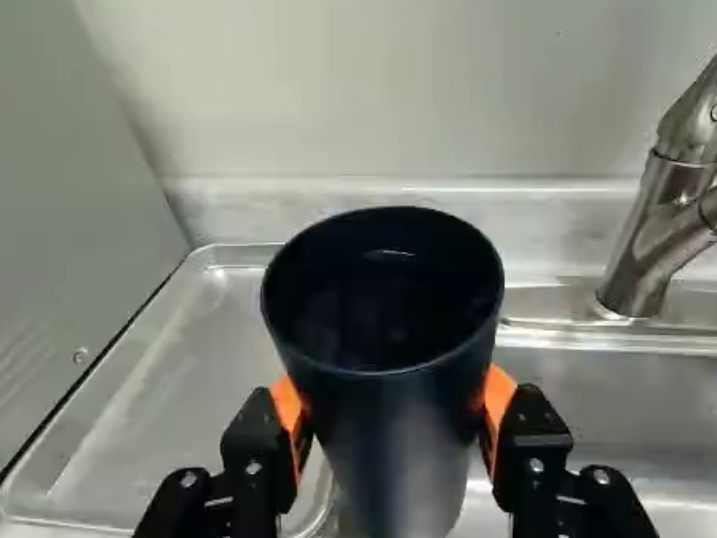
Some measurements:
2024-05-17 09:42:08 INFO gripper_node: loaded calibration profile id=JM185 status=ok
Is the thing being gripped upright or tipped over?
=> It's upright, with its open top facing up.
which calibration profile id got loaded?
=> JM185
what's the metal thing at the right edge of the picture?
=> A faucet
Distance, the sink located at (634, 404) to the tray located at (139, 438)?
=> I'd say 18.1 in.
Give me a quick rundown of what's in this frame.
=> A black gripper with orange finger pads is holding a dark cup in the middle of the view. Behind it is a stainless steel sink area with a metal faucet on the right and a shallow metal tray or drainboard on the left.
